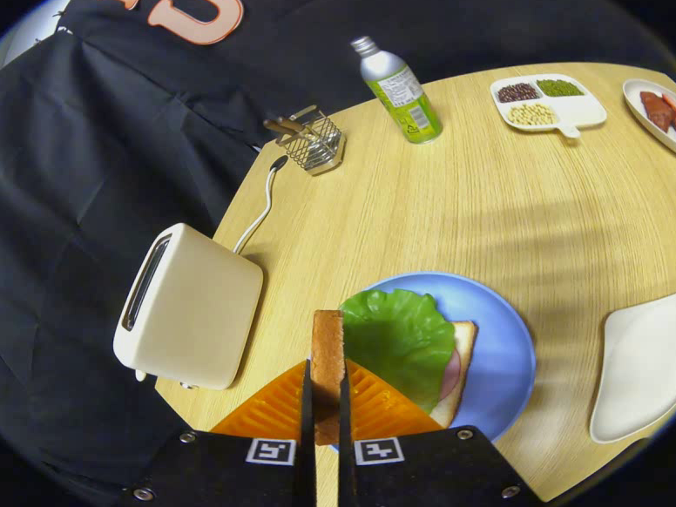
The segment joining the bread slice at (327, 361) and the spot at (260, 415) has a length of 51 mm.
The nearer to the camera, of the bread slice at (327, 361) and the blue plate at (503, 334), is the bread slice.
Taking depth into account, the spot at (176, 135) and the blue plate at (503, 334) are 1133 mm apart.
